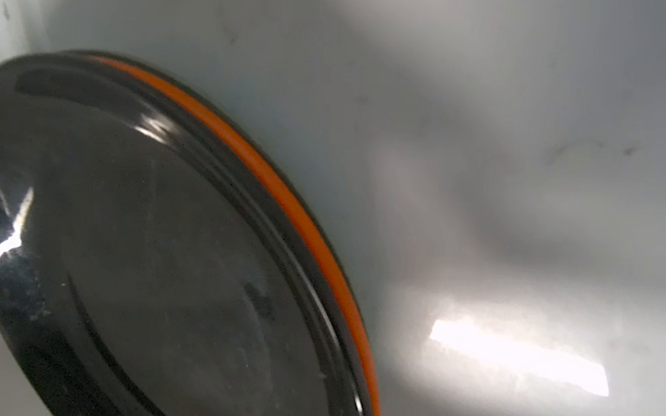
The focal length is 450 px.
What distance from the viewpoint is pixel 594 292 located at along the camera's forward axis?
0.098m

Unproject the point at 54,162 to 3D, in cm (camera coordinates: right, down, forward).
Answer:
(-7.2, -1.1, 11.6)

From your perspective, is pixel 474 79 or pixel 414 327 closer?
pixel 474 79

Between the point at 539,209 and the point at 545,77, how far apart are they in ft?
0.082

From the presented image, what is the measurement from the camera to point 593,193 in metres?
0.091

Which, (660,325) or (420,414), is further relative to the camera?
(420,414)

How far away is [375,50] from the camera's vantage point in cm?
9.7

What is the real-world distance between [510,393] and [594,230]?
4.6 cm

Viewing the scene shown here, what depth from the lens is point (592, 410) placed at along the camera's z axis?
0.354ft

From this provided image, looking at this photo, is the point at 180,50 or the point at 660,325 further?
the point at 180,50

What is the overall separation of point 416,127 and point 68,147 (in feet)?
0.277

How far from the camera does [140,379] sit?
145 mm

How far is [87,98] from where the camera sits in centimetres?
10.0

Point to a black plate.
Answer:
(152, 294)

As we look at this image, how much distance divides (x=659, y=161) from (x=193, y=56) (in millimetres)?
103

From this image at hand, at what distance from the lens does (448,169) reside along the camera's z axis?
0.331 feet

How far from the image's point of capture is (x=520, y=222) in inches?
3.91

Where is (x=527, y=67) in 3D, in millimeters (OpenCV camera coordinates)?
(36, -24, 88)

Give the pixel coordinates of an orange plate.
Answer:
(289, 199)
